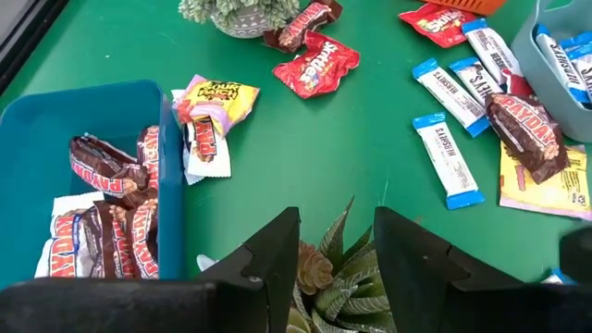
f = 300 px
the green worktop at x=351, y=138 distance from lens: 302 millimetres
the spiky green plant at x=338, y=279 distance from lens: 162 millimetres
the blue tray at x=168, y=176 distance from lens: 233 millimetres
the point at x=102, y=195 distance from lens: 261 millimetres
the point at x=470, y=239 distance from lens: 265 millimetres
